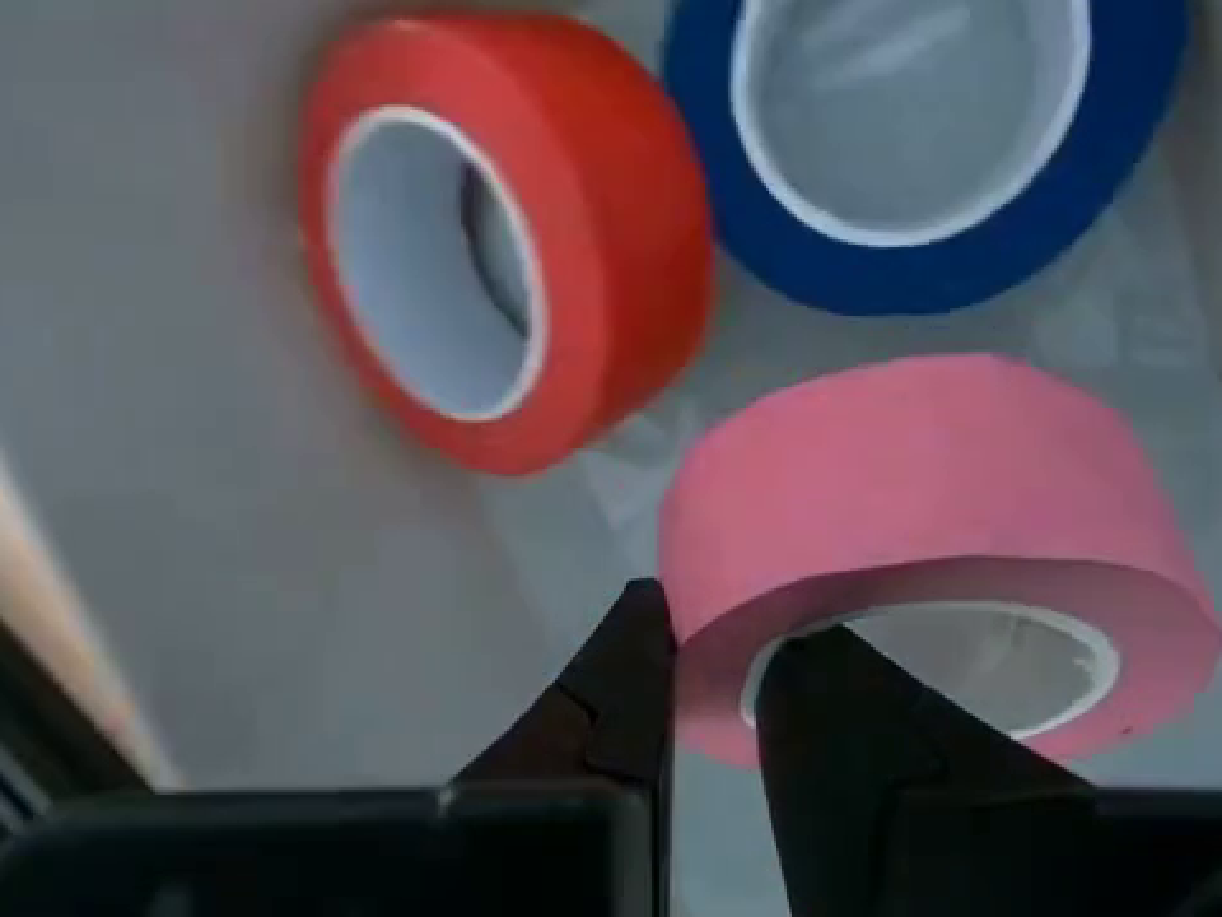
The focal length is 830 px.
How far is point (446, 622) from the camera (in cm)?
13.5
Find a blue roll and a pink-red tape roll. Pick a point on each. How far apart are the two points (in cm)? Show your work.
Blue roll: at (920, 126), depth ~ 11.1 cm
Pink-red tape roll: at (927, 510), depth ~ 7.7 cm
Difference in the image plane ~ 5.1 cm
Depth difference = 11.1 - 7.7 = 3.4 cm
Distance = sqrt(difference in the image plane**2 + depth difference**2) = sqrt(5.1**2 + 3.4**2) = 6.1 cm
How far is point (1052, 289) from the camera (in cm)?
12.6
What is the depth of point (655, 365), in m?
0.11
